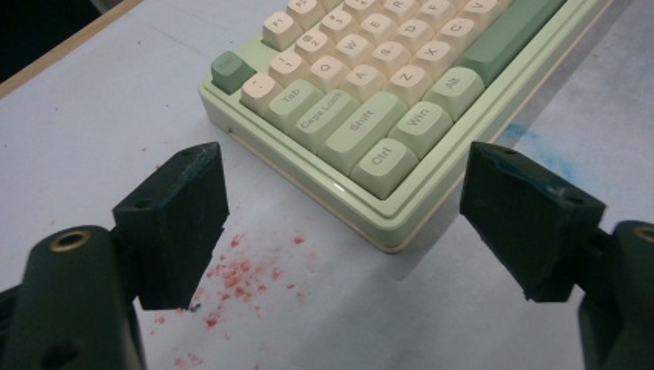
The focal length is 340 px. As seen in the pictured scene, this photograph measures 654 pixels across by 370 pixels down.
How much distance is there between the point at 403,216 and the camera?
124mm

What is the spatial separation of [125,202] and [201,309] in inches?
3.55

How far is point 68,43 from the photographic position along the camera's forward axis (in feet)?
1.24

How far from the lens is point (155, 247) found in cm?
7.2

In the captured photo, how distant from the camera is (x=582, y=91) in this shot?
0.15 metres

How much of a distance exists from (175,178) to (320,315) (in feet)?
0.27

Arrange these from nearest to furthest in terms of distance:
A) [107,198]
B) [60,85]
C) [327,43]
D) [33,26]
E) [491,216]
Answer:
[491,216], [327,43], [107,198], [60,85], [33,26]

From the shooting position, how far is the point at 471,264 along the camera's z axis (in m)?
0.13

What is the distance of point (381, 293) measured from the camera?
130mm

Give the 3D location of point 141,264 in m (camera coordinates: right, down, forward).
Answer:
(-0.041, 0.018, 0.073)

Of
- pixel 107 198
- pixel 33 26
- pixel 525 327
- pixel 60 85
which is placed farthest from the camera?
pixel 33 26

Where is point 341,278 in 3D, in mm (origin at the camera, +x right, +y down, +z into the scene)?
(7, 39, 138)

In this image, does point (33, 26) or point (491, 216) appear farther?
point (33, 26)

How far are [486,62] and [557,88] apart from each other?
47mm

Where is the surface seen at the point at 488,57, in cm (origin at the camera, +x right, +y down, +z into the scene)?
(7.0, -5.5, 14.3)

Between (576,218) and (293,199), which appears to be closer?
(576,218)

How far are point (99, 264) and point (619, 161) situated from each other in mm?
179

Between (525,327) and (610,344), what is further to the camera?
(525,327)

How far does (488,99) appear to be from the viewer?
140 mm

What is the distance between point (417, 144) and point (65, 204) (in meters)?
0.21

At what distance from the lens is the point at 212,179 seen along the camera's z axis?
0.10 meters

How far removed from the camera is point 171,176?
0.272ft

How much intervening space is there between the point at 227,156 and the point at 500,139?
14.3cm
